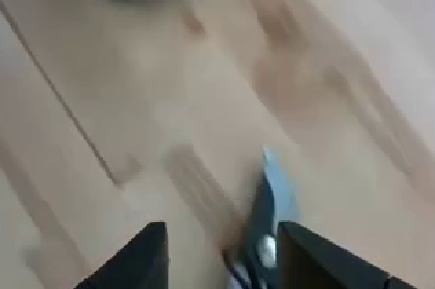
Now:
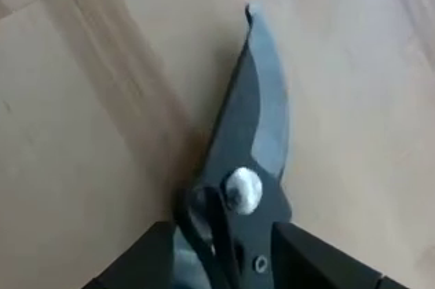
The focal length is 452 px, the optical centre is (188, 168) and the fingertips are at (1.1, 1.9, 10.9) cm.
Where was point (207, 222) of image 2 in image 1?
[245, 269]
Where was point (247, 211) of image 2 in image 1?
[272, 262]
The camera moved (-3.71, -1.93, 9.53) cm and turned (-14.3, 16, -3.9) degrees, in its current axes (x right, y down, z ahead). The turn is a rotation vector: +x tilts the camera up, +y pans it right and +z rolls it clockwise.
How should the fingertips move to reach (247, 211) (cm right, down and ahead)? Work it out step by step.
Match in image 1: (272, 262)
Lens distortion: small
Without the rotation = (272, 262) rotated by (14.3, -16, 3.9) degrees = (141, 148)
Parallax in x = 141 - 247 = -106 px
Pixels from centre = 141 - 188 = -47 px
Depth = (focal length · move right - pixels from centre · move ahead) / parallax = (452 · (-3.71) - (-47) · 9.53) / (-106) = (-1676.92 - (-447.91)) / (-106) = -1229.01 / (-106) = 11.6 cm
Right of the camera = (x - centre x) · depth / focal length = (247 - 188) · 11.6 / 452 = 1.5 cm
Down from the camera = (y - centre y) · depth / focal length = (211 - 168) · 11.6 / 452 = 1.1 cm
Offset = (right, down, depth) - fingertips = (1.5, 1.1, 11.6) - (1.1, 1.9, 10.9) = (0.4, -0.8, 0.7) cm
Between the fingers? maybe
